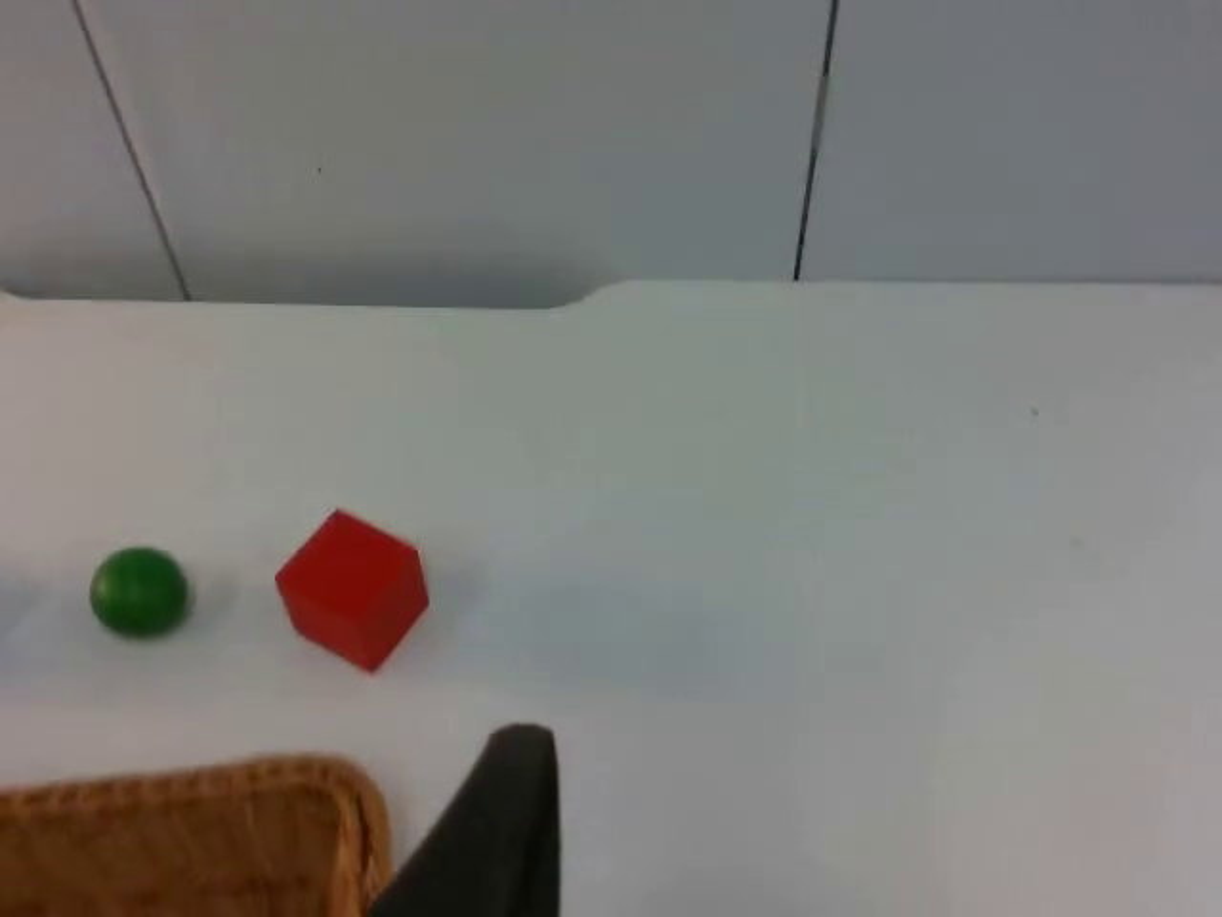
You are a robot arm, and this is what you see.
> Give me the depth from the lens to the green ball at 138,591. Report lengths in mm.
~547 millimetres
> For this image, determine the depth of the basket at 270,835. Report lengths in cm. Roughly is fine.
~47 centimetres
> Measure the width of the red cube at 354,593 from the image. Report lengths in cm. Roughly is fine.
~6 centimetres
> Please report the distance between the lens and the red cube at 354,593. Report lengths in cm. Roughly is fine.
~53 centimetres
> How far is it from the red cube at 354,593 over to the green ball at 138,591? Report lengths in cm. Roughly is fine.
~11 centimetres
